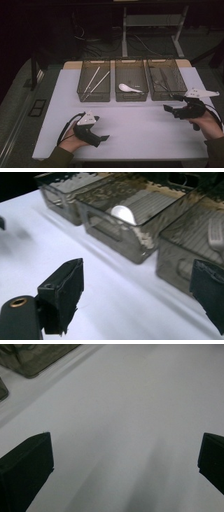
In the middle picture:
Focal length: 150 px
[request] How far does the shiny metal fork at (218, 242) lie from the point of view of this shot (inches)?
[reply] Roughly 10.1 in.
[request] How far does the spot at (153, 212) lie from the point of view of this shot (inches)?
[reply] Roughly 13.8 in.
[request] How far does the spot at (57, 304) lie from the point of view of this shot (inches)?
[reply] Roughly 2.5 in.
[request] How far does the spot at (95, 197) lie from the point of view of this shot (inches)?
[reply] Roughly 13.3 in.
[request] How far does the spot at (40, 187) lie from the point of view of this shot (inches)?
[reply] Roughly 14.9 in.
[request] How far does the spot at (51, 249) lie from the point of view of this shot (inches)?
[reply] Roughly 12.0 in.
